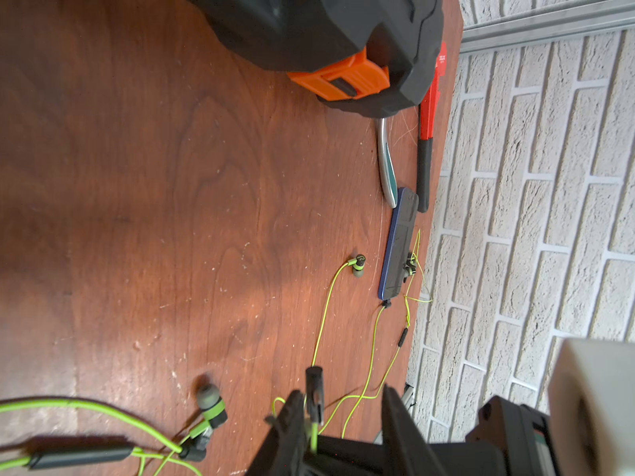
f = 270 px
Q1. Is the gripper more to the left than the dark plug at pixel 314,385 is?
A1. no

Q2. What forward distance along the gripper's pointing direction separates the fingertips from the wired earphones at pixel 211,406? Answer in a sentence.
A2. In the gripper's forward direction, the gap from the tips to the wired earphones at pixel 211,406 measures 3.7 cm.

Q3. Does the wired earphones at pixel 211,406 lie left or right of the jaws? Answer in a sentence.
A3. The lateral correction needed for the wired earphones at pixel 211,406 is to the left.

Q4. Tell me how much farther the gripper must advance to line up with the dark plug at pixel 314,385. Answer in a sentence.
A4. Along the gripper's pointing direction, the dark plug at pixel 314,385 lies ahead of the fingertips by 1.1 cm.

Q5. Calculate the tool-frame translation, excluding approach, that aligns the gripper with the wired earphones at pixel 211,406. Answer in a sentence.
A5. In the gripper's own frame, pointing the fingers straight at the wired earphones at pixel 211,406 calls for a shift of 7.9 cm left and 6.2 cm down.

